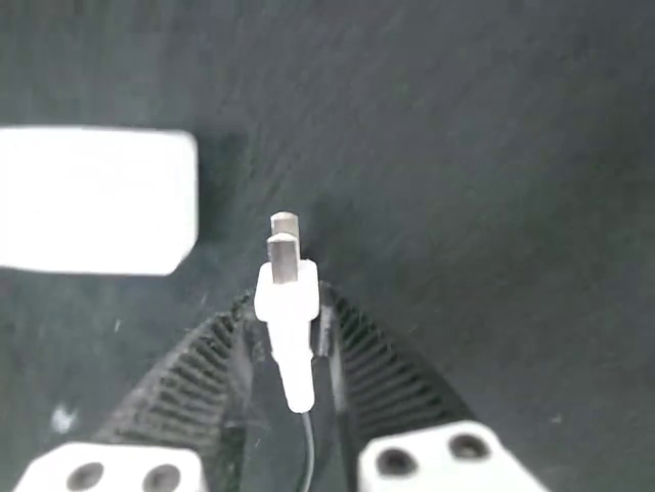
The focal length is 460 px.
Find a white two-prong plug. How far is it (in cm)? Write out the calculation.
Pixel: (288, 304)
Edges: (255, 312), (318, 312)
Size in the image = 318 - 255 = 63 px
True size ≈ 1.6 cm
Depth = focal length * true size / size in the image = 460 * 1.6 / 63 = 11.7 cm
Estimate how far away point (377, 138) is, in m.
0.125
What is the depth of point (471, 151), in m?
0.128
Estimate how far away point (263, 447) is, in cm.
14.7
